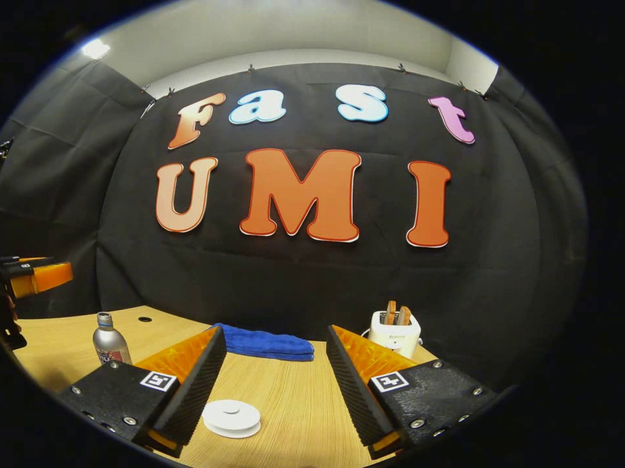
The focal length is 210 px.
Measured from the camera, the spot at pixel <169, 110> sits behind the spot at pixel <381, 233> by 15.5 cm.
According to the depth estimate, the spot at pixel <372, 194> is 59.1 cm from the camera.
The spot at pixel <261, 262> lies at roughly 61.5 cm from the camera.
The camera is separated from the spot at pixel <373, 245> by 59.2 cm.
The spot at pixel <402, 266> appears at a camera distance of 58.6 cm.
